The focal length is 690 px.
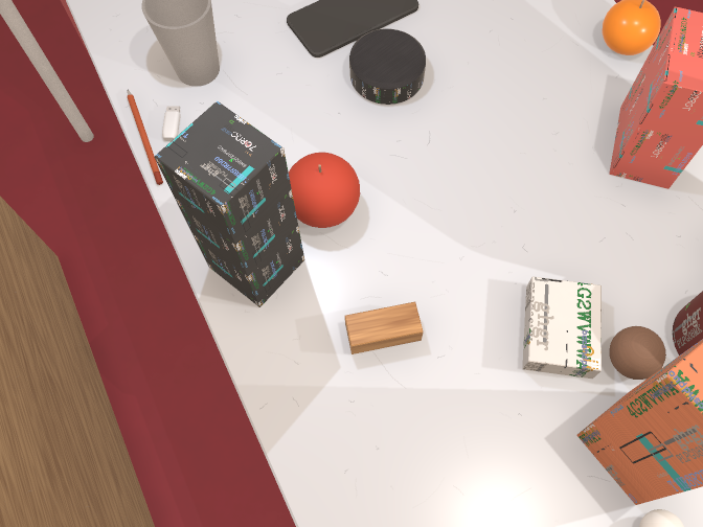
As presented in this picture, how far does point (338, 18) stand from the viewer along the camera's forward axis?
817 millimetres

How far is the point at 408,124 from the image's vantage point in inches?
29.99

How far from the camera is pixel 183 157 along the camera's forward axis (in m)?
0.51

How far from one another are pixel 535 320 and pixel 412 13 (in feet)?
1.37

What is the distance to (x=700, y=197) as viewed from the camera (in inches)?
28.24

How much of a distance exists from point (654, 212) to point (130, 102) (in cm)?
57.9

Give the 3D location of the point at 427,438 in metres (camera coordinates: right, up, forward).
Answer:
(0.068, -0.158, 0.618)

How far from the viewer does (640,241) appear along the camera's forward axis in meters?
0.70

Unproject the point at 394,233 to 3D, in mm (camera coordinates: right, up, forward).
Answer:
(45, 31, 705)

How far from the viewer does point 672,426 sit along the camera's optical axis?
460 mm

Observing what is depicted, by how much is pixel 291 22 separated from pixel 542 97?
30.6 centimetres

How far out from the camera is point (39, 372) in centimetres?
99.8

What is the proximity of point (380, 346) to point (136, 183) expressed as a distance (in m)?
1.04

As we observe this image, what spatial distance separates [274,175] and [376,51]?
0.30 meters

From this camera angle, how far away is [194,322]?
1.39m

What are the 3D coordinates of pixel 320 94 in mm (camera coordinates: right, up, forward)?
(-35, 191, 781)

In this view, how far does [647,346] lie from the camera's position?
599 mm
